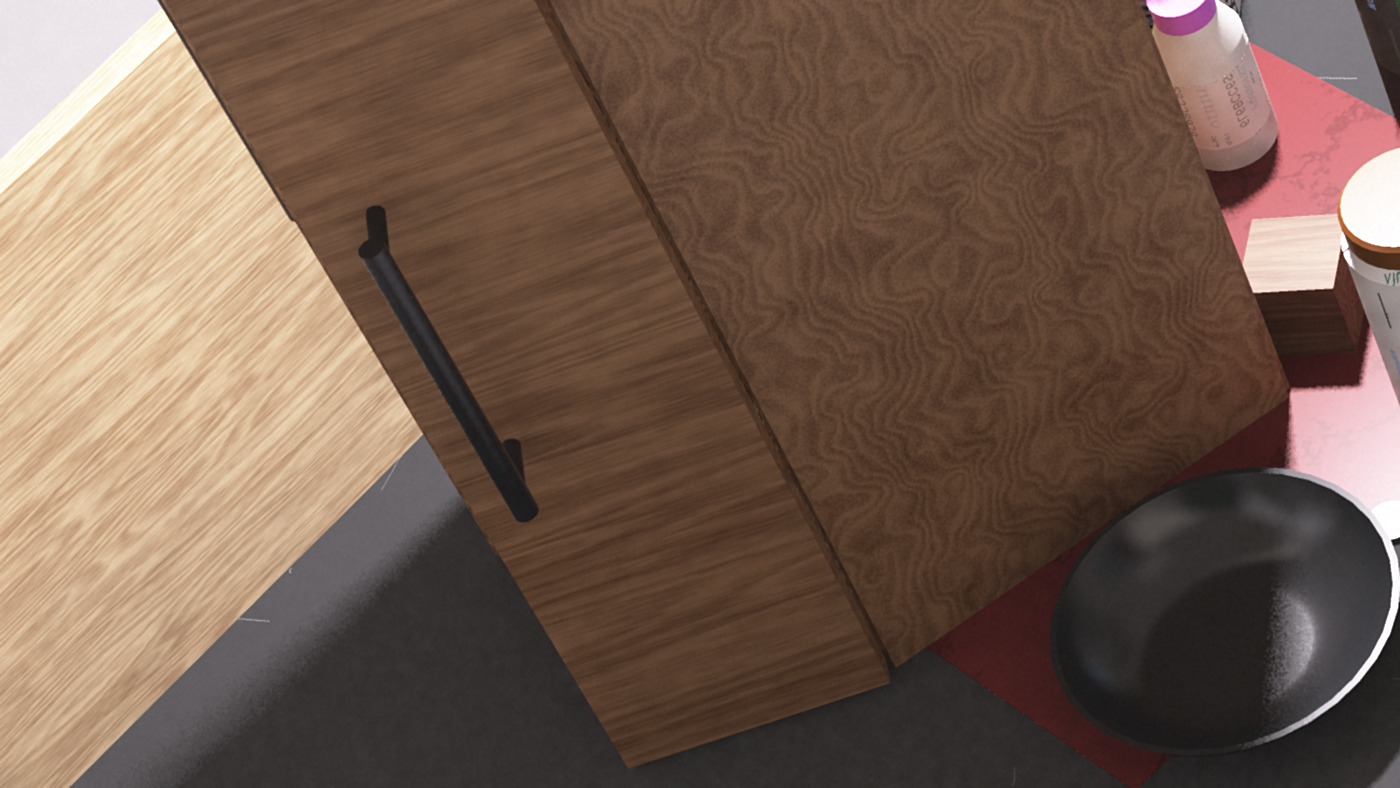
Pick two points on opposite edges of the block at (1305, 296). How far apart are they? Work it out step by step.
Physical size ≈ 6.4 cm
Edge pixels: (1284, 217), (1321, 353)
Size in pixels = √((1321 − 1284)² + (353 − 217)²) = 141 px
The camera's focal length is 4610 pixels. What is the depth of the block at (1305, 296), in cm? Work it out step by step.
Depth = focal length × physical size / size in pixels = 4610 × 6.4 / 141 = 209.2 cm
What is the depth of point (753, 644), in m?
2.018
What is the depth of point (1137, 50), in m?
1.916
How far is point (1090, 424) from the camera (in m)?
2.028
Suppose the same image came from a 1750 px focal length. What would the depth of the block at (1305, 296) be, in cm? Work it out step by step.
Depth = focal length × physical size / size in pixels = 1750 × 6.4 / 141 = 79.4 cm
